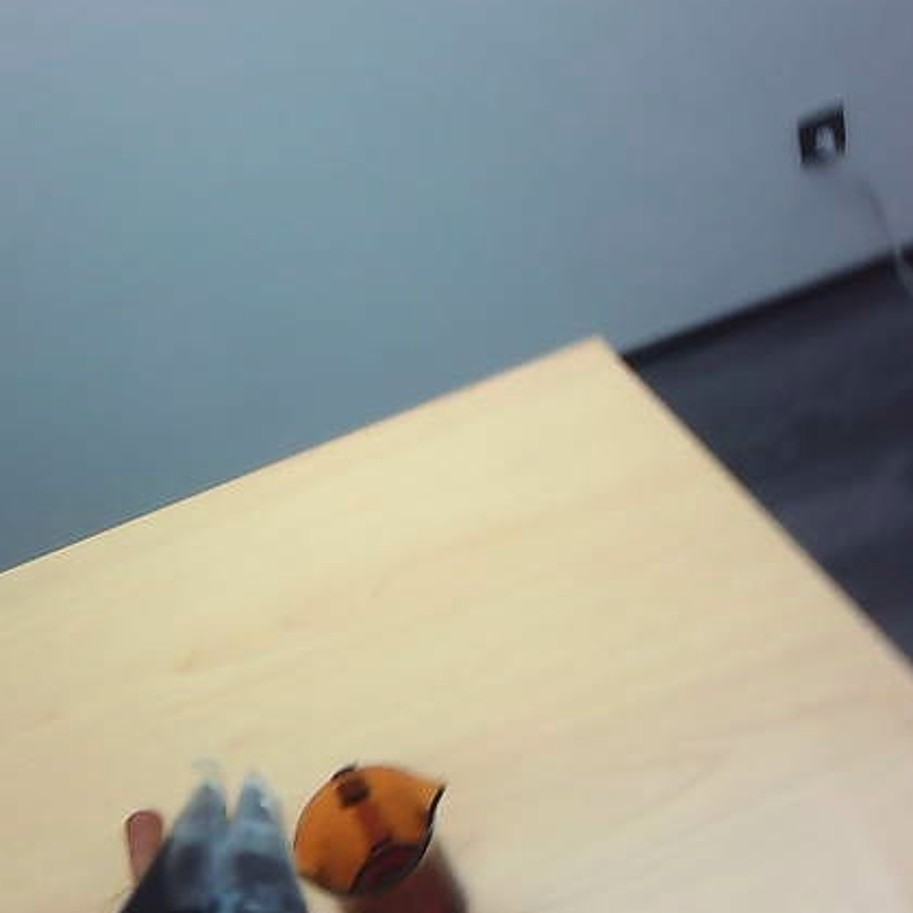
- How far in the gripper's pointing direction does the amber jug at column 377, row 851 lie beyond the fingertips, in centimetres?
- Roughly 21.3 cm ahead of the tips.
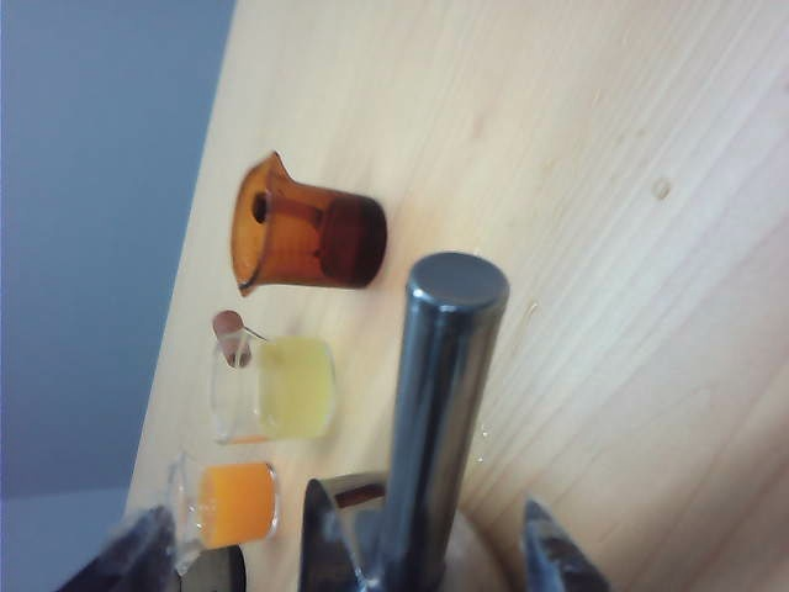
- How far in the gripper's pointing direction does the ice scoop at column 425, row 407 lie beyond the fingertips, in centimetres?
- Roughly 1.8 cm ahead of the tips.
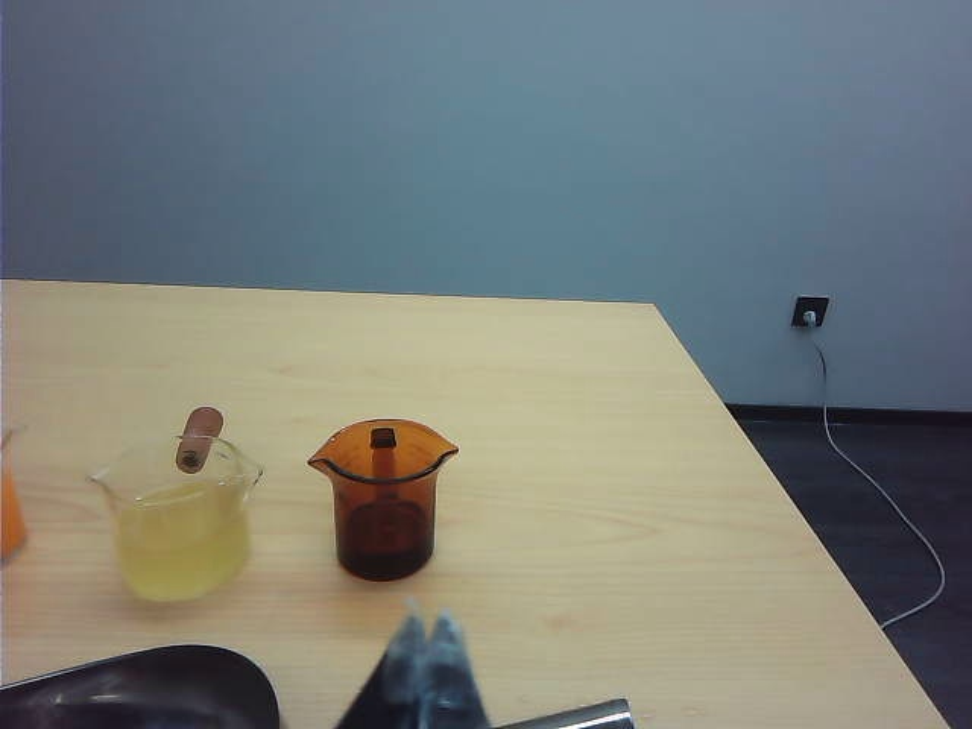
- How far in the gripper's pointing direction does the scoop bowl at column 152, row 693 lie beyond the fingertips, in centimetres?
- Roughly 7.3 cm ahead of the tips.
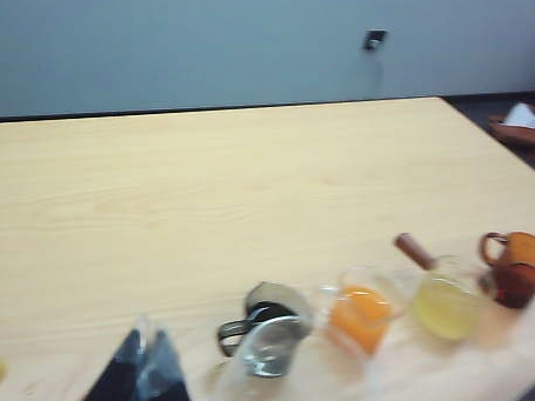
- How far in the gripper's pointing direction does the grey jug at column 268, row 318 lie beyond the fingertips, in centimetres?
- Roughly 25.9 cm ahead of the tips.
